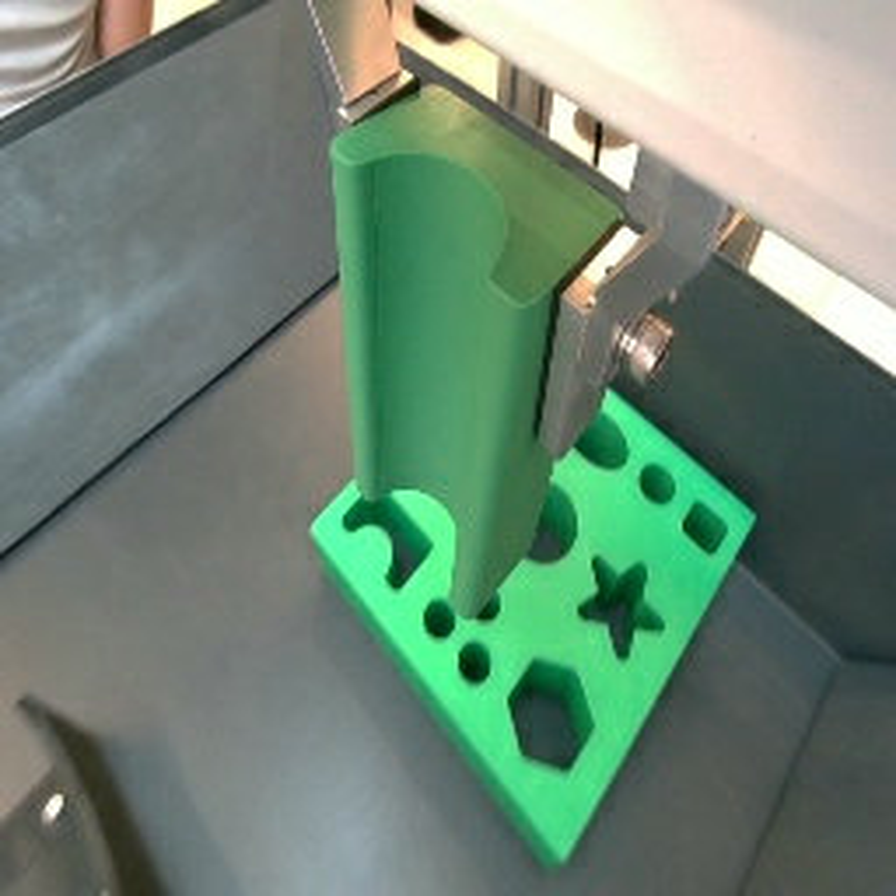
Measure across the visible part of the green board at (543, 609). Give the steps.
Real size ≈ 24.4 cm
Edges: (425, 697), (714, 482)
Size in pixels = √((714 − 425)² + (697 − 482)²) = 360 px
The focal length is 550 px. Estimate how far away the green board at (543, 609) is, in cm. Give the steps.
Depth = focal length × real size / size in pixels = 550 × 24.4 / 360 = 37.3 cm
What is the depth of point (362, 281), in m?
0.14
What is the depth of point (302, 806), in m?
0.36
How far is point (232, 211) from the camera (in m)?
0.53
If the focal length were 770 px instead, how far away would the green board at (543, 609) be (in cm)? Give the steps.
Depth = focal length × real size / size in pixels = 770 × 24.4 / 360 = 52.2 cm
